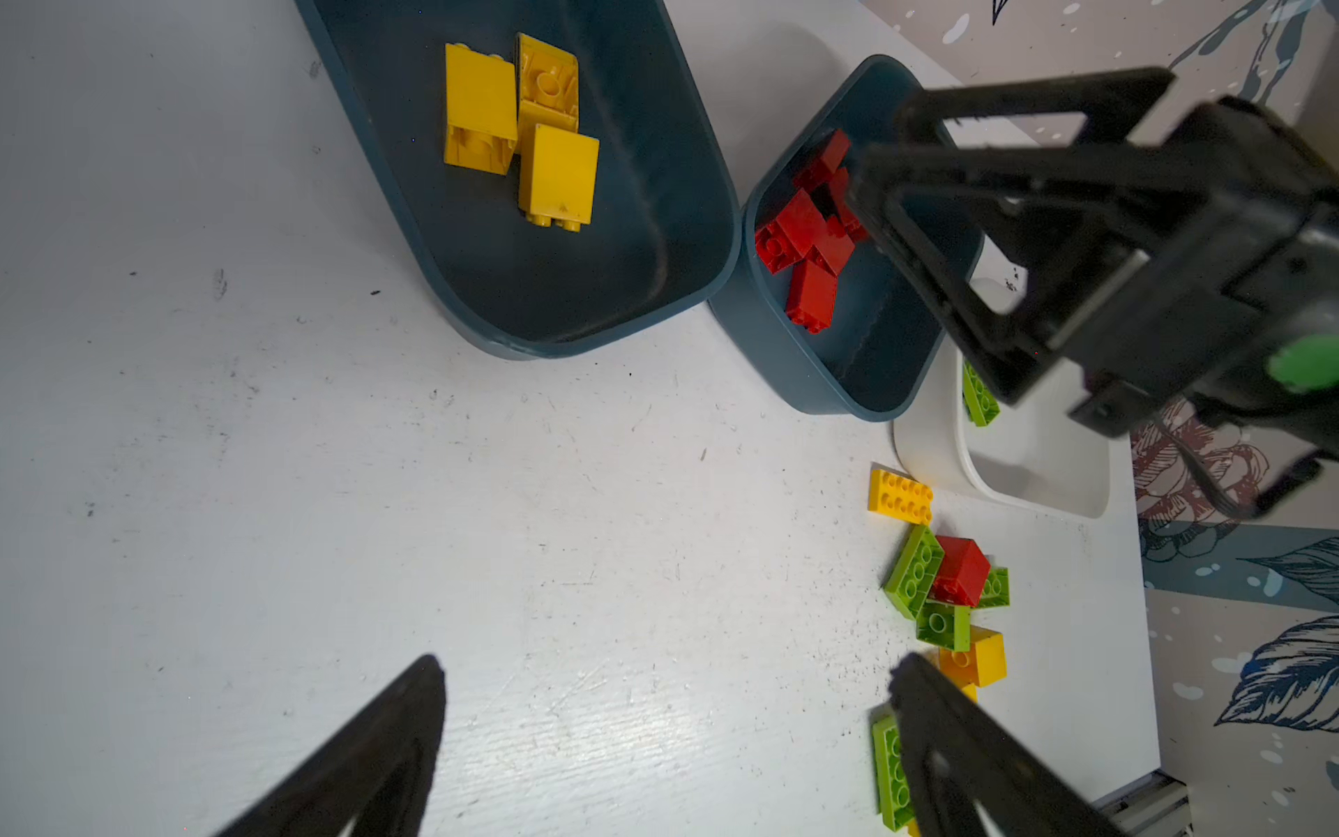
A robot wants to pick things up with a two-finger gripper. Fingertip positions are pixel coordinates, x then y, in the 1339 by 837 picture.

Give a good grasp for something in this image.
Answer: [[419, 114], [527, 139]]

